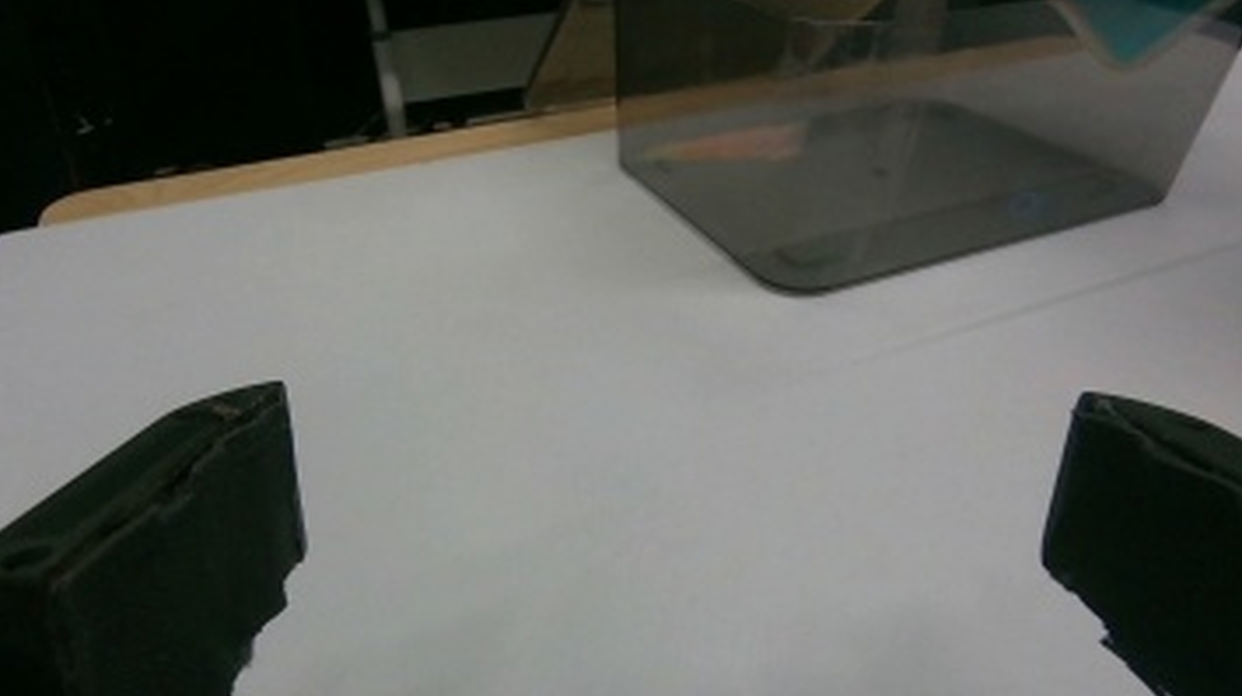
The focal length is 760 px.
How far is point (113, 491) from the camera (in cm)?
6.5
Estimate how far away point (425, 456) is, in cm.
22.9
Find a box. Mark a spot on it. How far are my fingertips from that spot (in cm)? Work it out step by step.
Where the fingertips would meet: at (666, 439), depth: about 11.4 cm
Box: at (886, 117), depth: about 25.6 cm
Forward = object depth - fingertip depth = 25.6 - 11.4 = 14.2 cm
Right of the fingertips: about 8.7 cm
Down from the fingertips: about -10.0 cm
Total distance = sqrt(forward^2 + right^2 + down^2) = sqrt(14.2^2 + 8.7^2 + (-10.0)^2) = 19.4 cm
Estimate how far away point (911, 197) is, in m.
0.283
